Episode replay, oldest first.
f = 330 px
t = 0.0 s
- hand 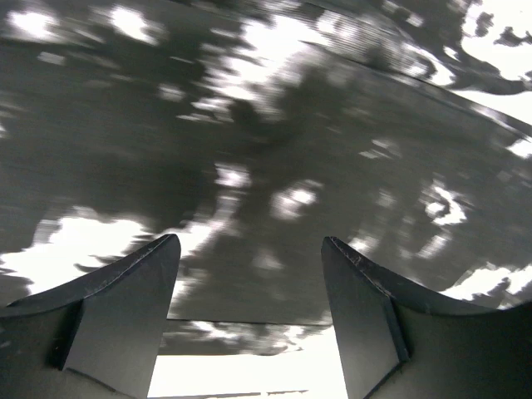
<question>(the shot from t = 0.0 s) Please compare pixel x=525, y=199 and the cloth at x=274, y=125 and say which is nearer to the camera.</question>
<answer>The cloth at x=274, y=125.</answer>
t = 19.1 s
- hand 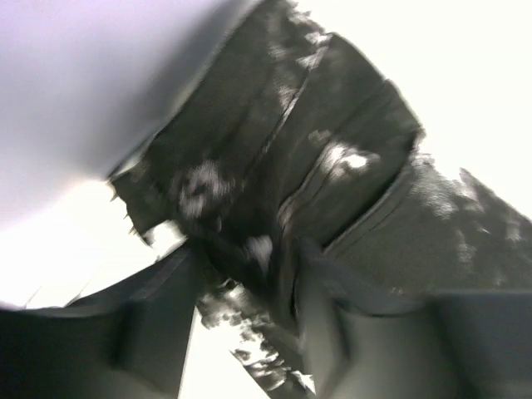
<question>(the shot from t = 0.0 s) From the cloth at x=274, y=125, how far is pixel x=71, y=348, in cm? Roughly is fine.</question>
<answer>Around 15 cm.</answer>
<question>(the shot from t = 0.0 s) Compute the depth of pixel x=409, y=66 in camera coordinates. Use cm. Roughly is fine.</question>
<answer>Around 19 cm.</answer>
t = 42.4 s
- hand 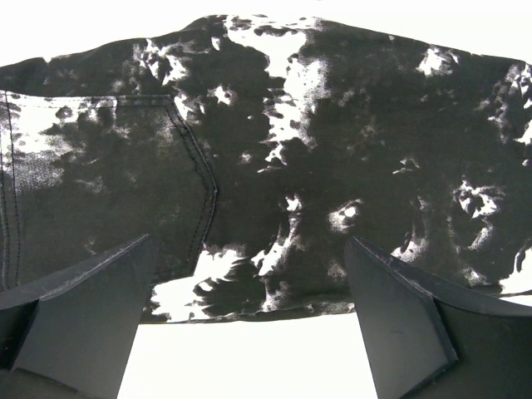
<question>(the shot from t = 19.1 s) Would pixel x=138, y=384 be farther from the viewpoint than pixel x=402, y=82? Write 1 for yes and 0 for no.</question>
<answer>0</answer>
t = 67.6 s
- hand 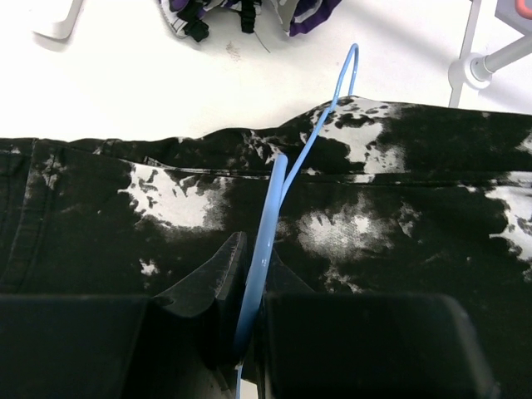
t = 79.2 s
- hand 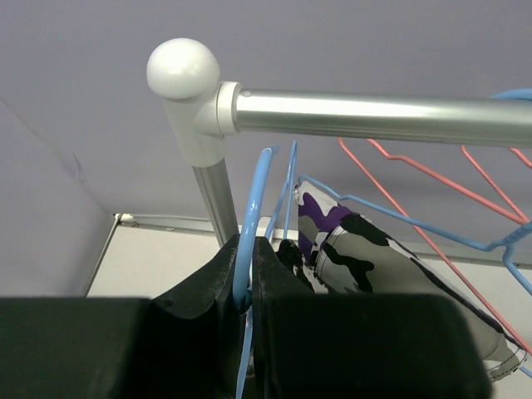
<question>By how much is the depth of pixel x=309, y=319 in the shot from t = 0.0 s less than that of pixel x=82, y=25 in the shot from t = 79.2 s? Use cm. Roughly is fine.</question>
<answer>7 cm.</answer>
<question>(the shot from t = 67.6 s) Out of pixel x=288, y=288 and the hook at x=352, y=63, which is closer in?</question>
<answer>Pixel x=288, y=288.</answer>
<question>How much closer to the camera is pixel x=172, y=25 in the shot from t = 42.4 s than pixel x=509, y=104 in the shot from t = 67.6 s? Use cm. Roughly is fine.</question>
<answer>28 cm.</answer>
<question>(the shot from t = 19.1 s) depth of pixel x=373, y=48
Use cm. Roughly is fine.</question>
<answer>Around 24 cm.</answer>
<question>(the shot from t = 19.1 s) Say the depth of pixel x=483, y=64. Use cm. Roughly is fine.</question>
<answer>Around 25 cm.</answer>
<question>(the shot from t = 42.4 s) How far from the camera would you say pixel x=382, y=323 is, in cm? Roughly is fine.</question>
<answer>Around 11 cm.</answer>
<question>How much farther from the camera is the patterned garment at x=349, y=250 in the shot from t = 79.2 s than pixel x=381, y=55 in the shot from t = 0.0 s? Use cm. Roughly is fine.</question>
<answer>15 cm.</answer>
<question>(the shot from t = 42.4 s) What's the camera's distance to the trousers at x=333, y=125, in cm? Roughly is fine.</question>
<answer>Around 27 cm.</answer>
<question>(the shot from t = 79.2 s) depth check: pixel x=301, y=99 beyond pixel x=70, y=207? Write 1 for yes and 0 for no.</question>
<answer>0</answer>
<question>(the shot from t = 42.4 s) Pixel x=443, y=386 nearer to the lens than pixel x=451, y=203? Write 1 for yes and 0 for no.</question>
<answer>1</answer>
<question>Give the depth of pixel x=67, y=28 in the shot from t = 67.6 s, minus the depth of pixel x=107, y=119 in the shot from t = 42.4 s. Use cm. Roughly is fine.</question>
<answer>4 cm.</answer>
